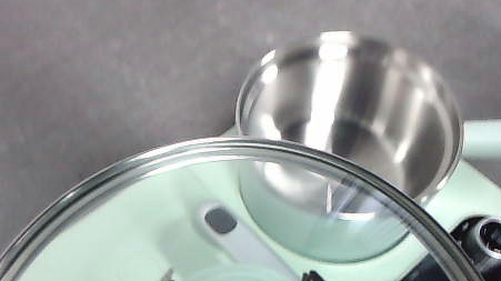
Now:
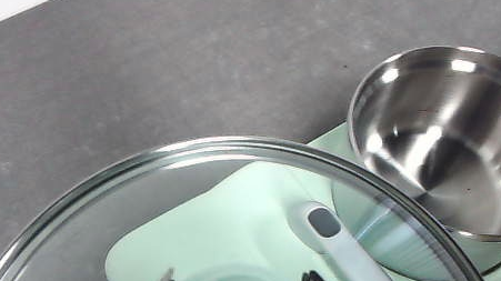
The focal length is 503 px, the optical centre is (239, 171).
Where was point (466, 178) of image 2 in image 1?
[365, 157]
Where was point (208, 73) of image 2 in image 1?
[113, 82]
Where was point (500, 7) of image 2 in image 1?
out of view
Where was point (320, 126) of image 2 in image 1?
[227, 122]
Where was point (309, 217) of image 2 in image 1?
[205, 216]
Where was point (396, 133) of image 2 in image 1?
[290, 124]
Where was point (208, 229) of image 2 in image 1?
[107, 240]
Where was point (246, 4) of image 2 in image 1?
[147, 9]
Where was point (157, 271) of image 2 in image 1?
out of view
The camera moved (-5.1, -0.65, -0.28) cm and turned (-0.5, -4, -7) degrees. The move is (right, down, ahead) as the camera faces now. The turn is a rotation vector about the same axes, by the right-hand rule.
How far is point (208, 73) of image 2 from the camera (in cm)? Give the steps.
In image 1: (113, 82)
Lens distortion: small
With the camera's turn undone = (113, 82) rotated by (0.5, 4, 7) degrees = (161, 66)
Disparity in x = 161 - 208 = -47 px
Pixels from centre = 161 - 239 = -78 px
Depth = (focal length · move right - pixels from centre · move ahead) / disparity = (503 · (-5.1) - (-78) · (-0.28)) / (-47) = (-2565.3 - 21.84) / (-47) = -2587.14 / (-47) = 55.0 cm
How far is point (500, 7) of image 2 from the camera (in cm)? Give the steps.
In image 1: out of view, so can't triangulate
Estimated depth ≈ 59.9 cm
